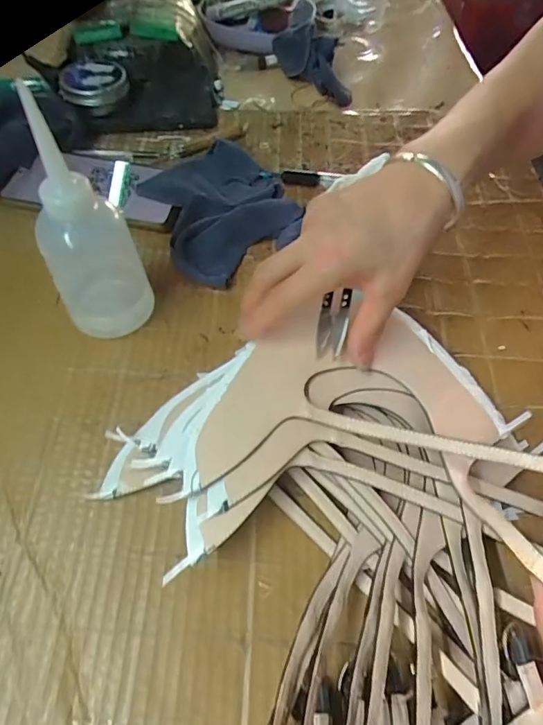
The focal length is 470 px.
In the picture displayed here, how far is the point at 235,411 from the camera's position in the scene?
0.342 m

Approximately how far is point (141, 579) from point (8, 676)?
0.080 meters

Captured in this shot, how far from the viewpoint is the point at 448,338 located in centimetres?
37.5

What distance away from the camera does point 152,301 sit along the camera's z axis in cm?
36.0

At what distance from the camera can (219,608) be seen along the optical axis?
0.888ft

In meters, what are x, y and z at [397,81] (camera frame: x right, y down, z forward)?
(0.169, -0.377, 0.628)

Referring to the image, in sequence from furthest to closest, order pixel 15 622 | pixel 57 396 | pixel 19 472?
pixel 57 396, pixel 19 472, pixel 15 622

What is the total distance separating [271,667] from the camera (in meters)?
0.254

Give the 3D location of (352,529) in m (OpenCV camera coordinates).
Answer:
(0.050, 0.102, 0.285)

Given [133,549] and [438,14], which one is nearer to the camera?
[133,549]

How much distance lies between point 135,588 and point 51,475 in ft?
0.301

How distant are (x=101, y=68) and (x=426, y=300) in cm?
41.2

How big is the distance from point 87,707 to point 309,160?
0.470m

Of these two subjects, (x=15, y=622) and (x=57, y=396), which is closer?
(x=15, y=622)

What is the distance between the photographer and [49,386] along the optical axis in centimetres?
34.3

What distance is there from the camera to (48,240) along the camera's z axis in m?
0.295

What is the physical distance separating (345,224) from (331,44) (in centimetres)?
39.3

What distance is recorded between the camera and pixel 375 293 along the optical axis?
11.55 inches

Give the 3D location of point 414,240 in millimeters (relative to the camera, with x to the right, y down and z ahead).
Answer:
(84, -71, 274)

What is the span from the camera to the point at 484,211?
0.448m

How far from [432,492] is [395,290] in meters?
0.127

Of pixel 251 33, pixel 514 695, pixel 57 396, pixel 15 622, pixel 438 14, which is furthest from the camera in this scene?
pixel 438 14

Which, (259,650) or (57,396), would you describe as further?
(57,396)
